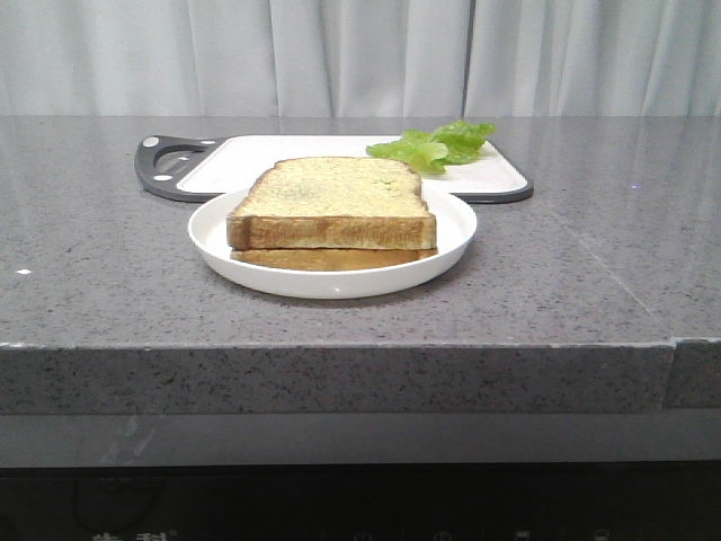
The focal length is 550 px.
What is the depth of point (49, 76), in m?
0.828
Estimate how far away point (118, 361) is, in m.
0.261
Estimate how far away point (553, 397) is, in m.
0.270
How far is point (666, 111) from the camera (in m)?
0.842
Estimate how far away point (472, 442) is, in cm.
30.7
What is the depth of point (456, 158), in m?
0.548
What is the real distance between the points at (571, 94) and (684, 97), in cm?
17.7
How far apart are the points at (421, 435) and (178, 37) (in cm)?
72.3
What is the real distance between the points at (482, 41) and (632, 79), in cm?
25.1
